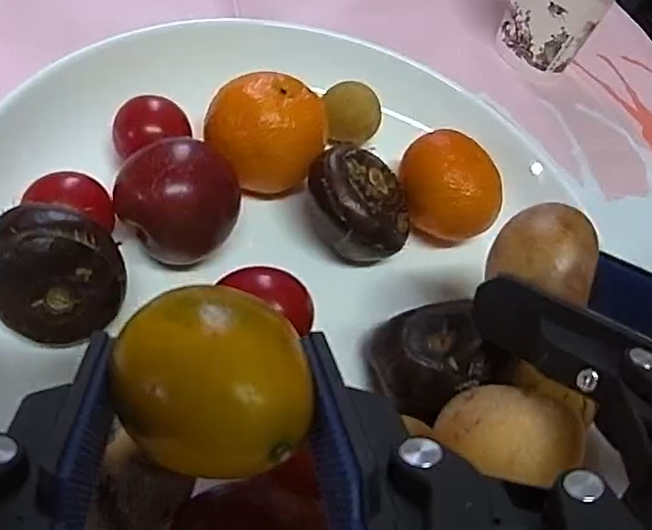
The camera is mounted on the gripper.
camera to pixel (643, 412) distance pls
Roughly 9.8 cm.
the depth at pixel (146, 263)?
Maybe 18.2 cm.
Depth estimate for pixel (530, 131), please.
Roughly 30.1 cm.
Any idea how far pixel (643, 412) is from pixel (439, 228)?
approx 12.7 cm
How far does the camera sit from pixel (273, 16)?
The camera is 28.0 cm from pixel (273, 16).
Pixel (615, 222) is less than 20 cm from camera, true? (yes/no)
no
